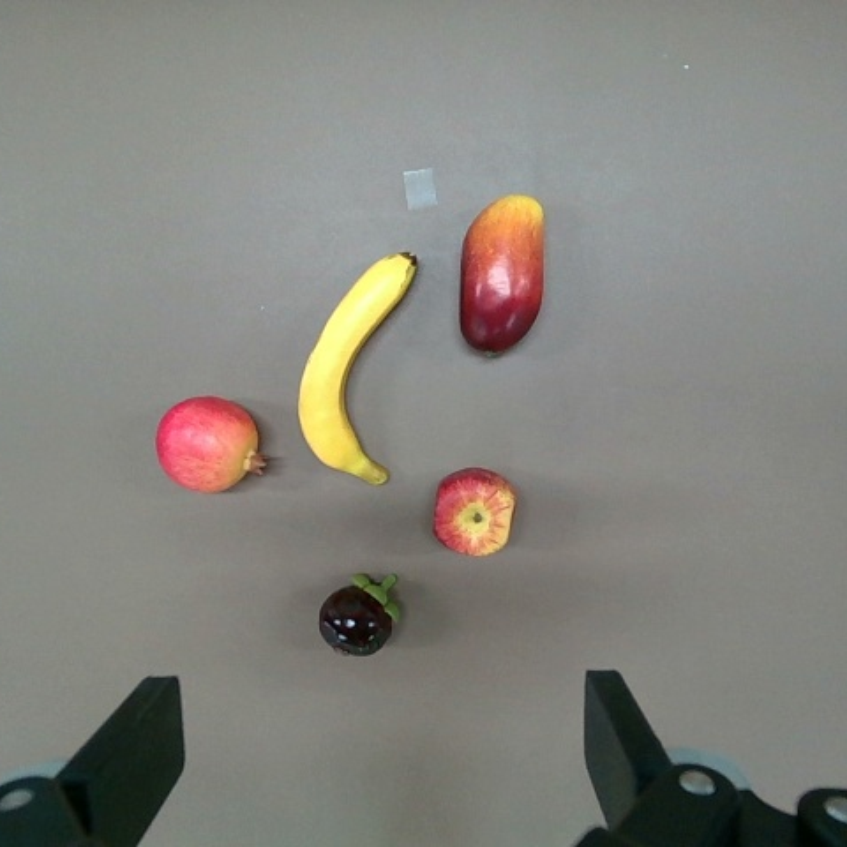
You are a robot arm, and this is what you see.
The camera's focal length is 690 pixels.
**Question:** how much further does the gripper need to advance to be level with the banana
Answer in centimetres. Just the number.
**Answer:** 38.0

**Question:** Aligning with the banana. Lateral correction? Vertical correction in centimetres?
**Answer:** 3.5 to the left, 13.2 up

